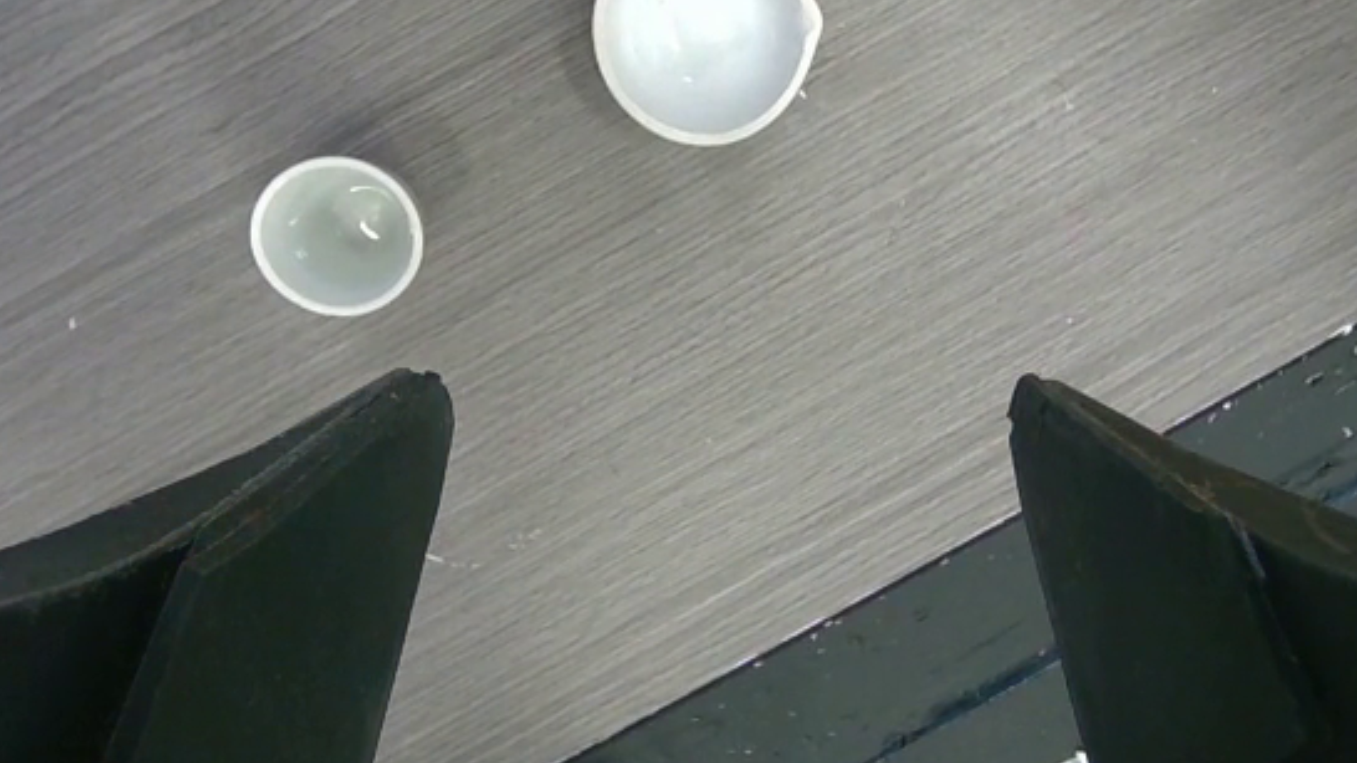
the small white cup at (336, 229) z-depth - 286 mm
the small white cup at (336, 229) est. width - 45 mm
